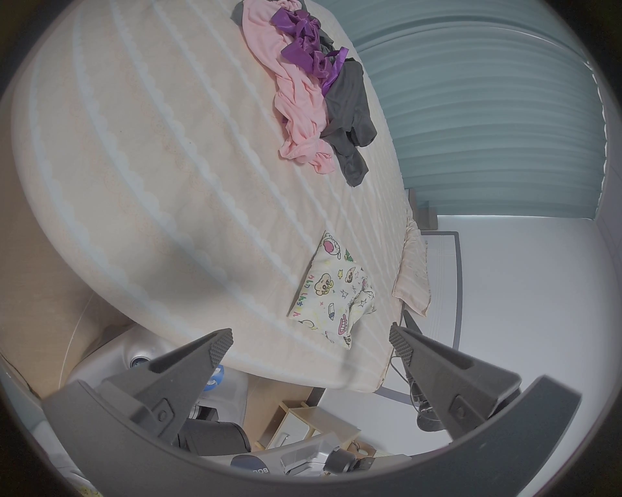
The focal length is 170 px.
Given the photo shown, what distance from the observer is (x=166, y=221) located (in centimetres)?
14.5

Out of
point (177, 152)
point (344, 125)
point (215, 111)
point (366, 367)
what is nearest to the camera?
point (177, 152)

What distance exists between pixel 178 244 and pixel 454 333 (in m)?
1.39

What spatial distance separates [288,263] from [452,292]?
4.400 feet

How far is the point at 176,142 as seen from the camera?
14.2 cm

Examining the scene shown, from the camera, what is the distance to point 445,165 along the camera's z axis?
117.4 centimetres

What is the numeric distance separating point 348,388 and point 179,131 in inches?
33.80

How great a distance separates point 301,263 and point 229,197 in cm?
16.9

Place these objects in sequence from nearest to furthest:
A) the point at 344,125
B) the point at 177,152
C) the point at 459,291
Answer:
the point at 177,152 < the point at 344,125 < the point at 459,291

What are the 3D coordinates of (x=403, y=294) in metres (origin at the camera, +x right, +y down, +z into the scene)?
(0.573, 0.282, 0.937)

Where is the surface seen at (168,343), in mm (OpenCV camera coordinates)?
(-165, 110, 142)

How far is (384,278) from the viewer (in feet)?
2.38

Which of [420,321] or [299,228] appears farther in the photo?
[420,321]

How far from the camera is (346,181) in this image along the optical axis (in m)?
0.44

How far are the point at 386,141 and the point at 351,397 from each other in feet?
5.42

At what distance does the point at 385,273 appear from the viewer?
0.75m

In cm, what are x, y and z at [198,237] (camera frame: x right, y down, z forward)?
(-13.1, -1.3, 17.3)

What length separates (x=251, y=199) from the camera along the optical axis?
22.9 centimetres

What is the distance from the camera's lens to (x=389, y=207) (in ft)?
2.65

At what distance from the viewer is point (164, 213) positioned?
5.63 inches

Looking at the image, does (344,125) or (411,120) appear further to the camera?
(411,120)

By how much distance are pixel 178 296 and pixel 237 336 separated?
10.2cm

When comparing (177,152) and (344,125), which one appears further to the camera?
(344,125)
